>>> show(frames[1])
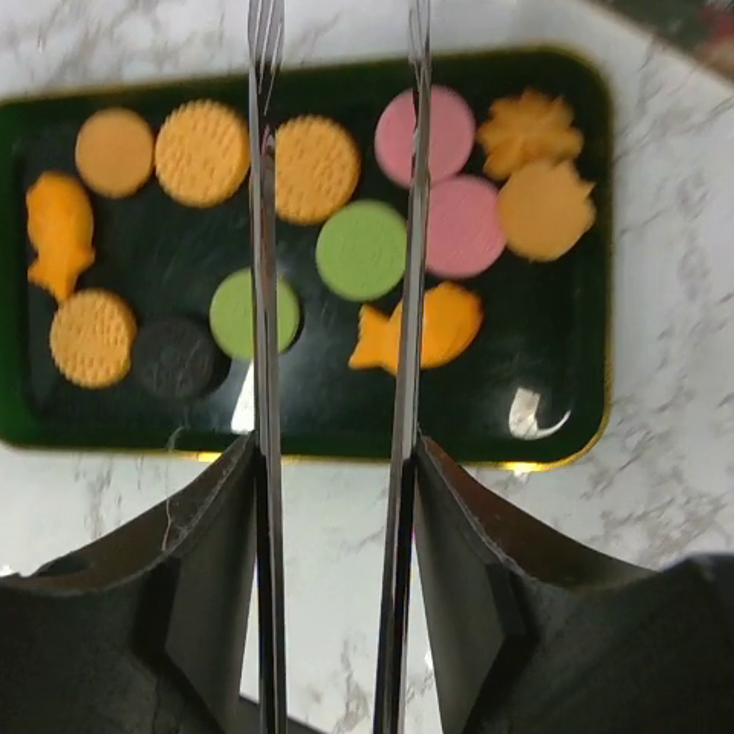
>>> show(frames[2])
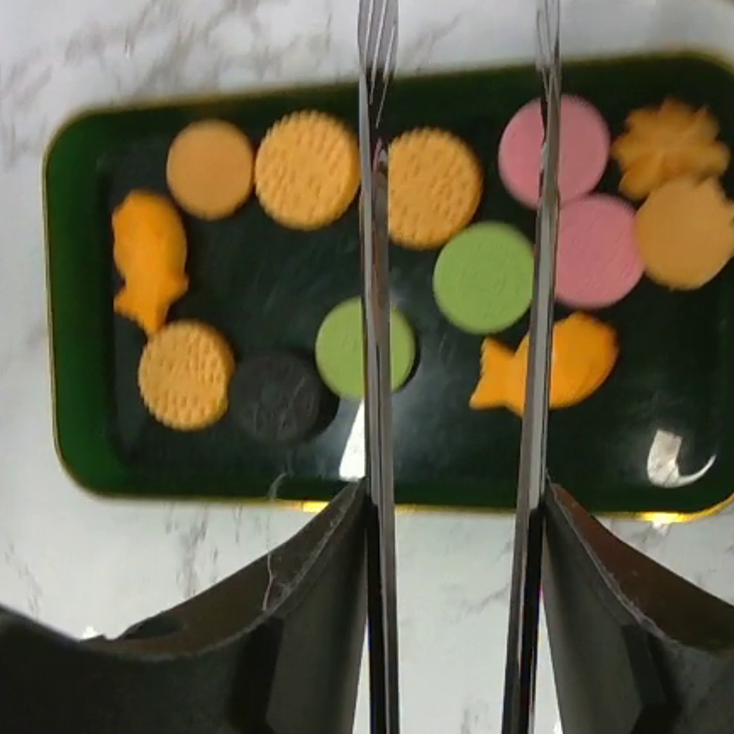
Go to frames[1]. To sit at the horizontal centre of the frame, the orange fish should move right.
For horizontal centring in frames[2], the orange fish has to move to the right.
